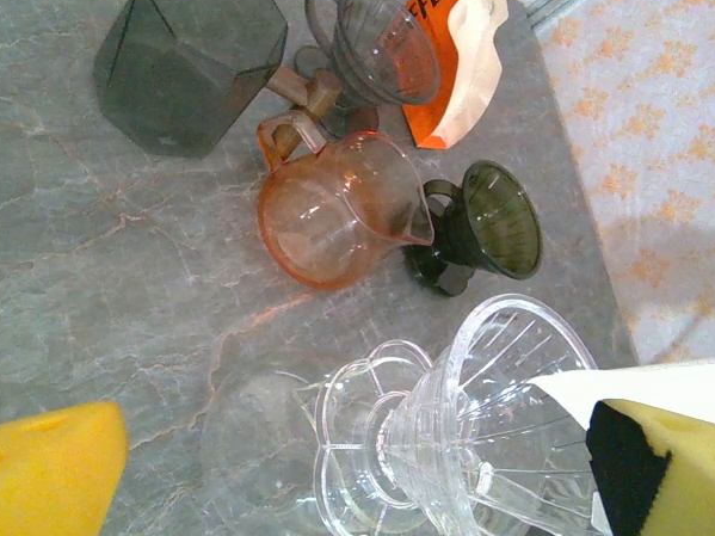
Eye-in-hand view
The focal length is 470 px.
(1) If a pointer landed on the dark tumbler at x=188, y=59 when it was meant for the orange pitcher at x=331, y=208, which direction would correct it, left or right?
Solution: Right.
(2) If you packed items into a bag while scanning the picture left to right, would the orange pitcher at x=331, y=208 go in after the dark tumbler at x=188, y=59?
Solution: Yes.
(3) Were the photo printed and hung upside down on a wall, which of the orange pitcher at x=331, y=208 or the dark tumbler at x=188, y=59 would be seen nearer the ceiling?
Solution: The orange pitcher.
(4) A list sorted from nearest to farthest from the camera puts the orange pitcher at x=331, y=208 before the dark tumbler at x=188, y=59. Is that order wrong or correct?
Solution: Wrong.
